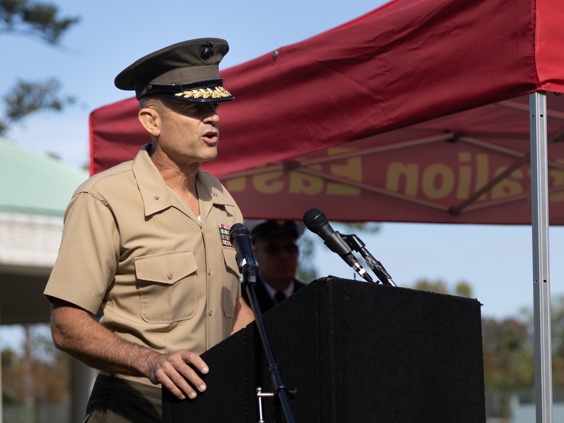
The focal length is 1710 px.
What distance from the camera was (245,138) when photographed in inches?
299

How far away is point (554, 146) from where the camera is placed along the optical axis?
10.3 meters

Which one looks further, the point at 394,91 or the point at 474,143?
the point at 474,143

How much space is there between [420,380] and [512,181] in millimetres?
6877

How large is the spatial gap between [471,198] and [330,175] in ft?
3.18

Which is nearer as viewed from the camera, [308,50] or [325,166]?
[308,50]

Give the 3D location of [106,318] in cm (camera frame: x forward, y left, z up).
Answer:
(510, 52, -32)

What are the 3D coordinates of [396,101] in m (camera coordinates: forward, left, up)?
(6.42, -0.43, 0.41)

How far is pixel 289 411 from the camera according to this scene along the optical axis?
3.67 metres

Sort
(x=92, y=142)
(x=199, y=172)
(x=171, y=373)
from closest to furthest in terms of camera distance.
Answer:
(x=171, y=373), (x=199, y=172), (x=92, y=142)

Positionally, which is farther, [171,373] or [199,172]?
[199,172]

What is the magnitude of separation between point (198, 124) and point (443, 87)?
1004mm

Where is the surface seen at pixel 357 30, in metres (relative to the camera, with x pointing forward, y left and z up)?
(6.62, -0.29, 0.70)

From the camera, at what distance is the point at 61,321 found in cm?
486

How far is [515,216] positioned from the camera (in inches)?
450

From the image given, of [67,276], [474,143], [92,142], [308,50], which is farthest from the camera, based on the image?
[474,143]

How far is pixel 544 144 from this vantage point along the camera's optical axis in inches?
215

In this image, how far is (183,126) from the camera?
550cm

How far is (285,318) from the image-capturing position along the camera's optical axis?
4.07 metres

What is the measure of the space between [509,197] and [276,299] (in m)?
1.81

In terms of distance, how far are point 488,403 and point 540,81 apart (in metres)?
46.8

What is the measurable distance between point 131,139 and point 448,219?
3.58 m

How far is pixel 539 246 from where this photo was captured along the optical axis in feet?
17.5
